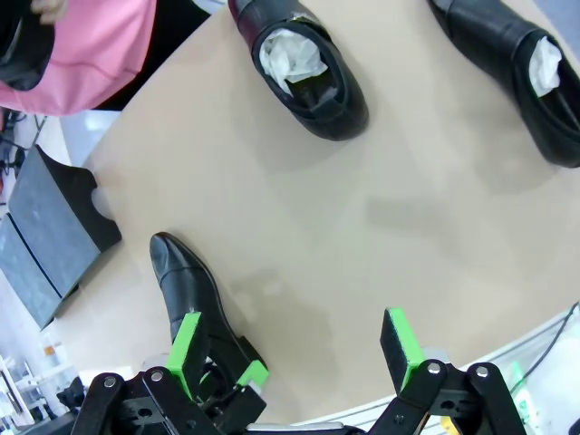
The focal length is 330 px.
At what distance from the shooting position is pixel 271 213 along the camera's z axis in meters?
0.42

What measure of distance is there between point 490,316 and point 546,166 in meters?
0.19

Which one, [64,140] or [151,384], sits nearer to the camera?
[151,384]

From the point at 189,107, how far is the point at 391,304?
1.272ft

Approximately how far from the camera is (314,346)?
420mm

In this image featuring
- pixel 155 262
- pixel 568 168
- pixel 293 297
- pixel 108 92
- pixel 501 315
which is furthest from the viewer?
pixel 108 92

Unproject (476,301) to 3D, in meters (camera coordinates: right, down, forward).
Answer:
(0.218, 0.090, 0.335)

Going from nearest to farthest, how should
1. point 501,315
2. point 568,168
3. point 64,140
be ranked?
point 568,168, point 501,315, point 64,140

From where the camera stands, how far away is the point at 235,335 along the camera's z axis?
467 mm

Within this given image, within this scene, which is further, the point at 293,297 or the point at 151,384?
the point at 293,297

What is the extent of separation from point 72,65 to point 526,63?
662 mm

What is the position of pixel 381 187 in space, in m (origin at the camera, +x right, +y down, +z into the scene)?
(0.105, -0.042, 0.363)

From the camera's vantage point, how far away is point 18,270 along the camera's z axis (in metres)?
0.59

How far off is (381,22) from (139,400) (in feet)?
1.37

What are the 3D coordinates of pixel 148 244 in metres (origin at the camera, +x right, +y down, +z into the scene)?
(-0.236, 0.034, 0.514)

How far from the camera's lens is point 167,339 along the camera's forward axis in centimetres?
52.8

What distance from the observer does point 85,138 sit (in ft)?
6.20

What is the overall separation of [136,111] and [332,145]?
1.128ft

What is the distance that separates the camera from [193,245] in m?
0.47

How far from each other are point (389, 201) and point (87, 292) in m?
0.63

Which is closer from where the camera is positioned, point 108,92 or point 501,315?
point 501,315

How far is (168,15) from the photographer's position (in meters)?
0.57

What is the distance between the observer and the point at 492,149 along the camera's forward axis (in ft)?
1.01
